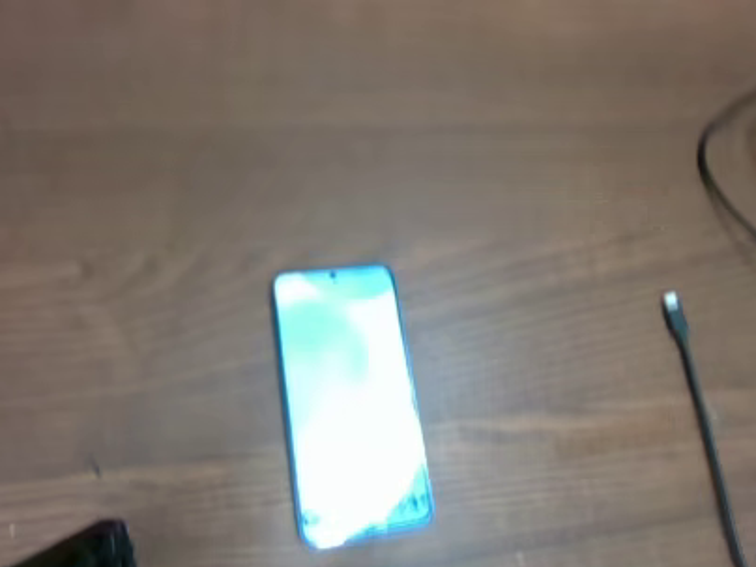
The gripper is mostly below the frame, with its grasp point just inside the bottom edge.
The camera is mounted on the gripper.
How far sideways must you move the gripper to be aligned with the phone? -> 0.042 m left.
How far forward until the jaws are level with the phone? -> 0.219 m.
